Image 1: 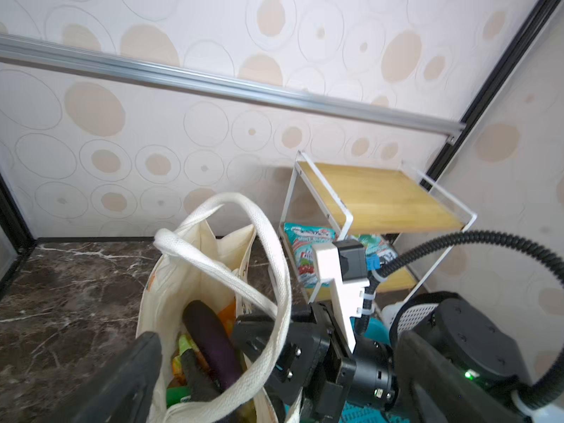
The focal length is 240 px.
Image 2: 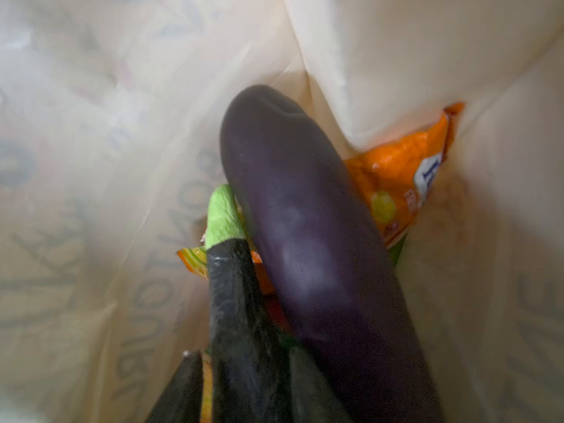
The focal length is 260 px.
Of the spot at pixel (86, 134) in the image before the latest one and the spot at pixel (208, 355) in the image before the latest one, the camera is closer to the spot at pixel (208, 355) in the image before the latest one.
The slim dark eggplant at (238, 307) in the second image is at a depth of 83 mm.
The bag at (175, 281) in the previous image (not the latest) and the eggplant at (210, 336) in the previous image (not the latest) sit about 106 mm from each other.
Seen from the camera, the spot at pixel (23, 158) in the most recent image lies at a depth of 77 mm.
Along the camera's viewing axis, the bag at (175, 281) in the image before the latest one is 337 mm out.
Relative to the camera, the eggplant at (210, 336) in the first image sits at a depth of 374 mm.
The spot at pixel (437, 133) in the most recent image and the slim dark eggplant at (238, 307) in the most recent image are 103 mm apart.
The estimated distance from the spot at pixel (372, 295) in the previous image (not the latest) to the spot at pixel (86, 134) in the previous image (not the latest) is 630 mm.
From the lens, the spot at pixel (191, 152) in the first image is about 597 mm away.
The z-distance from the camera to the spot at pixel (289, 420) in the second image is 68 mm.
